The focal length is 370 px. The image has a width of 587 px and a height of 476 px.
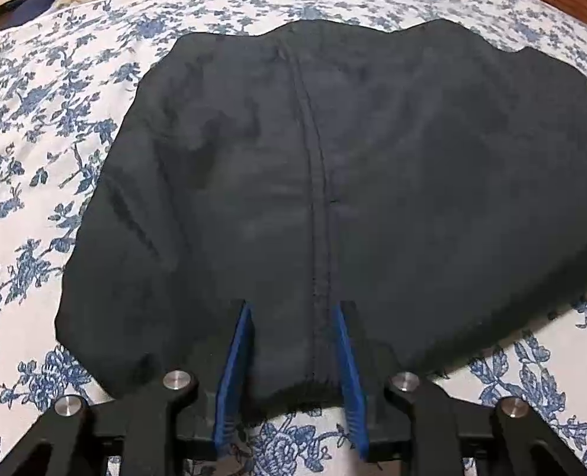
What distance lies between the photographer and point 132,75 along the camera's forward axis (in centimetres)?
30.7

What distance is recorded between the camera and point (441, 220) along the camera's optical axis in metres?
0.157

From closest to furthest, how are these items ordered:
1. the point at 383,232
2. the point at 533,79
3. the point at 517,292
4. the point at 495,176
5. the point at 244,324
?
the point at 244,324 → the point at 517,292 → the point at 383,232 → the point at 495,176 → the point at 533,79

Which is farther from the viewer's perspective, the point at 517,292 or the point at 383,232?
the point at 383,232

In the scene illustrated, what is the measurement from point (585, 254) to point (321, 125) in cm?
16.2

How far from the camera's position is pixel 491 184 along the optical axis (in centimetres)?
17.6

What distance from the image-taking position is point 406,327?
0.125 meters

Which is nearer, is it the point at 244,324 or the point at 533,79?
the point at 244,324

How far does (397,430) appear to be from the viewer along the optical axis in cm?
6.6

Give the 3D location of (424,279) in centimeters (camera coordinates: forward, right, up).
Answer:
(13.7, 5.1, -1.7)

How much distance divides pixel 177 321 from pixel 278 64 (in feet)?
0.729

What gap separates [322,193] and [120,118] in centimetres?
19.0

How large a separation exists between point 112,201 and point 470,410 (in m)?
0.148

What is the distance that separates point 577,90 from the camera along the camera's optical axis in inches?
10.66

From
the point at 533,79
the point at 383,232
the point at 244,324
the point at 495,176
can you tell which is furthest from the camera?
the point at 533,79

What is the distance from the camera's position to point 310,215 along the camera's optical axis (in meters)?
0.162

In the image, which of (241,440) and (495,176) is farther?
(495,176)

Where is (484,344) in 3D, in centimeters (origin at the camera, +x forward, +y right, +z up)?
(12.7, 7.6, -4.3)

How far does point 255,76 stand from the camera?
0.252m

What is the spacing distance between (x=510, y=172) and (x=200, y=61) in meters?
0.238

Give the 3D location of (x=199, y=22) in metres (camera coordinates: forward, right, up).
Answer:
(0.413, -0.125, 0.284)

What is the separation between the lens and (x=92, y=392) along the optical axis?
0.389ft

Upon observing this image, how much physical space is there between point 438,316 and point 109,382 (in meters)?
0.121
